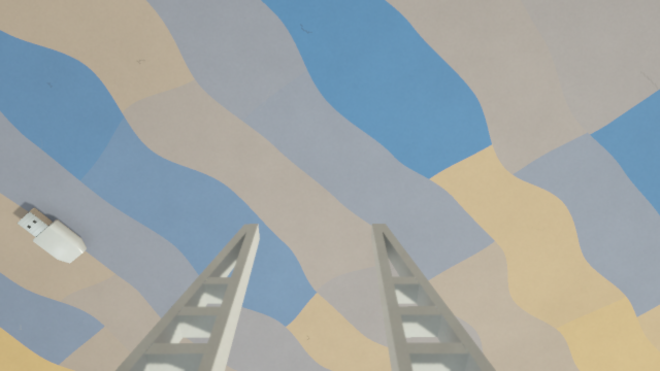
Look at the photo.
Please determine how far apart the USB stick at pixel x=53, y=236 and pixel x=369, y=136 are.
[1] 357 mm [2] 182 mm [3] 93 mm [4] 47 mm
[2] 182 mm

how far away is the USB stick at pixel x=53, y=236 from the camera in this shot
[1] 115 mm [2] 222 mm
[2] 222 mm

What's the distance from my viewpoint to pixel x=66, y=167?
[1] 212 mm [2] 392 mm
[1] 212 mm

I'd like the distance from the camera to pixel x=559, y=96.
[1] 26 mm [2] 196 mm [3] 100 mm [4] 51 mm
[2] 196 mm

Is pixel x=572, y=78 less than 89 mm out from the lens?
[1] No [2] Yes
[1] No

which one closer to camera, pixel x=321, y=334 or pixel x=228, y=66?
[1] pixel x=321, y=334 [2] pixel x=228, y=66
[2] pixel x=228, y=66

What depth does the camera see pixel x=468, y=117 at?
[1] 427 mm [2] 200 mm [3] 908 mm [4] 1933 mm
[2] 200 mm

